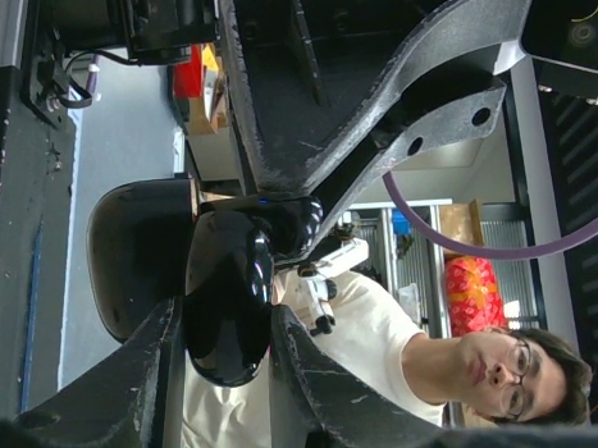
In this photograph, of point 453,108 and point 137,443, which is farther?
point 453,108

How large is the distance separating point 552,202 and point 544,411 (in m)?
3.52

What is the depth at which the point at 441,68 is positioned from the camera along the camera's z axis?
0.684 feet

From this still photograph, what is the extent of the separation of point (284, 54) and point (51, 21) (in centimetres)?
36.7

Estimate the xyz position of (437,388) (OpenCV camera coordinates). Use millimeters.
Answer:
(273, 332, 1148)

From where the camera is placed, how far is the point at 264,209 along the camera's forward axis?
0.457 ft

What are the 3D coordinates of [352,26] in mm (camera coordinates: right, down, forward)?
(17, -65, 188)

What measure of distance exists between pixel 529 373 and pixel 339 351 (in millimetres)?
361

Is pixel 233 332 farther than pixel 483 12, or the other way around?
pixel 483 12

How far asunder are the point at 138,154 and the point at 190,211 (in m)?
0.63

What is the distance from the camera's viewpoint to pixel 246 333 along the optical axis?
0.13 meters

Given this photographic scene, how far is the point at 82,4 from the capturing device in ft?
1.49

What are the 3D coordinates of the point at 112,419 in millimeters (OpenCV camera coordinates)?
(-26, 27, 72)

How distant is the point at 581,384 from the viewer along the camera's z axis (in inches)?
43.76

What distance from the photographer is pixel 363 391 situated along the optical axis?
0.305 feet

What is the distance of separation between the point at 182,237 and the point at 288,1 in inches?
3.51

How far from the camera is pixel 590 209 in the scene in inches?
157.49

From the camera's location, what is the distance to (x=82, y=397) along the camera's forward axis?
8.0 cm

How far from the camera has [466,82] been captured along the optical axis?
0.21 metres

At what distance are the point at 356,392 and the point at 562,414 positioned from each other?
3.828 ft

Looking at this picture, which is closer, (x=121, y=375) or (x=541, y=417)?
(x=121, y=375)

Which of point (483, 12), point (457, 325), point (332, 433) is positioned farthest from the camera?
point (457, 325)

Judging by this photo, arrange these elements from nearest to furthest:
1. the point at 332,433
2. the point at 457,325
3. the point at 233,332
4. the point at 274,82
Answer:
the point at 332,433 → the point at 233,332 → the point at 274,82 → the point at 457,325
